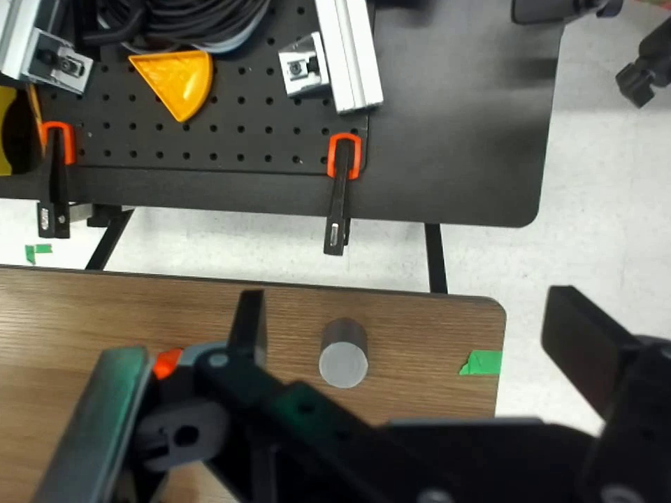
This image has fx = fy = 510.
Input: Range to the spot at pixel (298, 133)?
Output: 18.4 inches or so.
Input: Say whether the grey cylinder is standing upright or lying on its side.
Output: standing upright
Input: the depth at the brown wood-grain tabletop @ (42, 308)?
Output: The depth is 20.4 inches.
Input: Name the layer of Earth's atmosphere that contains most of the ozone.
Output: the stratosphere
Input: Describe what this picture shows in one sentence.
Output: Seen from above past dark gripper parts, a grey cylinder stands on a wood-grain tabletop next to a black table holding a perforated board, clamps, metal profiles and a coiled cable.
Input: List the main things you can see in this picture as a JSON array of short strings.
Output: ["wood-grain tabletop", "grey cylinder", "black table", "black perforated board", "black and orange clamps", "yellow-orange wedge-shaped object", "aluminium profiles", "coiled black cable", "green tape", "black gripper parts", "pale floor"]
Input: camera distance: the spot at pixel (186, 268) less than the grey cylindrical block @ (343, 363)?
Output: no
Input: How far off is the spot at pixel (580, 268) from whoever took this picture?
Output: 45.8 inches.
